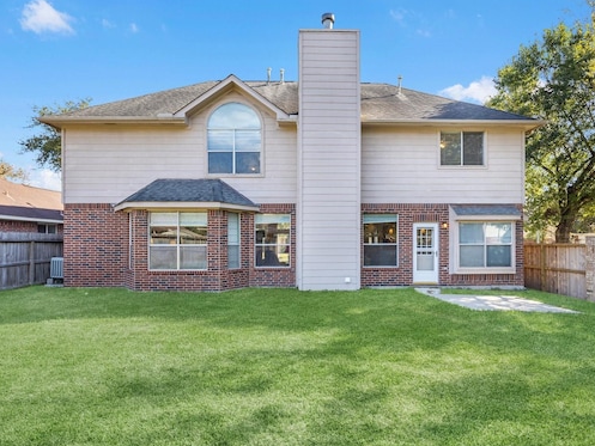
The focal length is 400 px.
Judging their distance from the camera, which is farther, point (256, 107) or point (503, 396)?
point (256, 107)

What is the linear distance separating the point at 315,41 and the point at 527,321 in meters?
9.33

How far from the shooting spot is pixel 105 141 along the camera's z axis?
12.6m

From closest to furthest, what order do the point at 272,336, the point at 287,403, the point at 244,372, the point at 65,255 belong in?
the point at 287,403
the point at 244,372
the point at 272,336
the point at 65,255

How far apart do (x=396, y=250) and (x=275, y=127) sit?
5436 mm

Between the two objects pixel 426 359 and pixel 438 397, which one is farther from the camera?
pixel 426 359

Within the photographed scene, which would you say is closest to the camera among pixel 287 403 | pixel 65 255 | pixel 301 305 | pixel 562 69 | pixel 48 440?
pixel 48 440

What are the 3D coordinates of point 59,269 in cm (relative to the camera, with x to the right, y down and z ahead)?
(-789, 156, 1324)

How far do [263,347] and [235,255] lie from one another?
684 centimetres

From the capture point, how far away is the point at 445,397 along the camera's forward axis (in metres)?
3.81

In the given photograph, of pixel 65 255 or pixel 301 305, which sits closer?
pixel 301 305

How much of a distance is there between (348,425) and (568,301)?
8.96m

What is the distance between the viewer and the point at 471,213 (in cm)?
1243

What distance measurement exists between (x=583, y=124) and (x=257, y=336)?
1611cm

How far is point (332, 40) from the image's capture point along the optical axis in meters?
12.0

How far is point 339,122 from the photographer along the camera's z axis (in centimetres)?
1185

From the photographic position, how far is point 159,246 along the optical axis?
11.6 m

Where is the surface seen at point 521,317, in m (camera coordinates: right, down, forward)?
(4.26, 1.80, 7.52)

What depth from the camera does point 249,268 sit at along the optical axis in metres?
12.5

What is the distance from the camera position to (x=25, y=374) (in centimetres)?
446

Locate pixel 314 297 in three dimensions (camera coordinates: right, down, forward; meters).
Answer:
(0.44, 1.94, 10.36)

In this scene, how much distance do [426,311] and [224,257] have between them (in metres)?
6.01

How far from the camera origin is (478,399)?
3744mm
